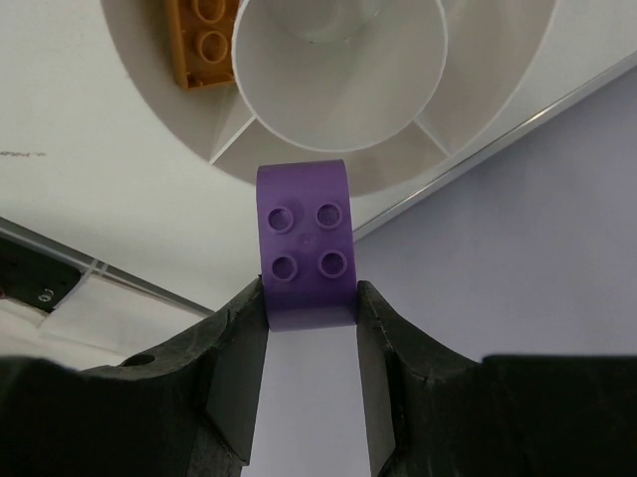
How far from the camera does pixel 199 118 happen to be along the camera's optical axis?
0.536 ft

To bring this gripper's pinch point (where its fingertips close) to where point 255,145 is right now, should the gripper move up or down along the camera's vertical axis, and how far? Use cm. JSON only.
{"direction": "up", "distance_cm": 6.0}

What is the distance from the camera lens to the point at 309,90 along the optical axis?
14.7 cm

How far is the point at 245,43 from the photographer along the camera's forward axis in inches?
4.30

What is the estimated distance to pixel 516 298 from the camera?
0.260 metres

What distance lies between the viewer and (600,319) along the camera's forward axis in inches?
8.70

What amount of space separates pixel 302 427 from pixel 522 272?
223 mm

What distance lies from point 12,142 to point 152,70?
0.180 metres

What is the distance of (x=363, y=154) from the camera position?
193 millimetres

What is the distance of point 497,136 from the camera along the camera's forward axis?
0.277m

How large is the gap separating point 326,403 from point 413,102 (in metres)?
0.277

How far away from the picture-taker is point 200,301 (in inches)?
16.00

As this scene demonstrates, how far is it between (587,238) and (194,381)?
0.261 m

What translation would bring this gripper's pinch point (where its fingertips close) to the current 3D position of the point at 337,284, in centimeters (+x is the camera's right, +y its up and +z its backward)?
(0.9, 0.2, 1.6)

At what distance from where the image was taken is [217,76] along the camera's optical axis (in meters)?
0.167

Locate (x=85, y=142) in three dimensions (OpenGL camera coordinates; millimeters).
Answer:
(-161, 63, -259)

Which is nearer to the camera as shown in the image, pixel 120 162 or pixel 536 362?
pixel 536 362

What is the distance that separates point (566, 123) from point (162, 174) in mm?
300

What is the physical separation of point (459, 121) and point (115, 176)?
0.238 metres

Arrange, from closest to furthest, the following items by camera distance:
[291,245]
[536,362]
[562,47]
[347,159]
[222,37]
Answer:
1. [536,362]
2. [291,245]
3. [222,37]
4. [347,159]
5. [562,47]

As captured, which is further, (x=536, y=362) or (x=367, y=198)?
(x=367, y=198)

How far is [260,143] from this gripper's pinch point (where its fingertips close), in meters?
0.072

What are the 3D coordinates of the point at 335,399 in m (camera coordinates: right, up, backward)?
(0.008, -0.137, -0.325)

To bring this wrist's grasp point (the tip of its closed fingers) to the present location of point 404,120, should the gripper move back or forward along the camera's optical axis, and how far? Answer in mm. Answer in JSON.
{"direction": "back", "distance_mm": 20}

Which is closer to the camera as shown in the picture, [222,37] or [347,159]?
[222,37]

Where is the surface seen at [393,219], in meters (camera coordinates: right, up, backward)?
(0.063, 0.017, -0.369)

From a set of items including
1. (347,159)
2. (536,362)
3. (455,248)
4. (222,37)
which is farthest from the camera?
(455,248)
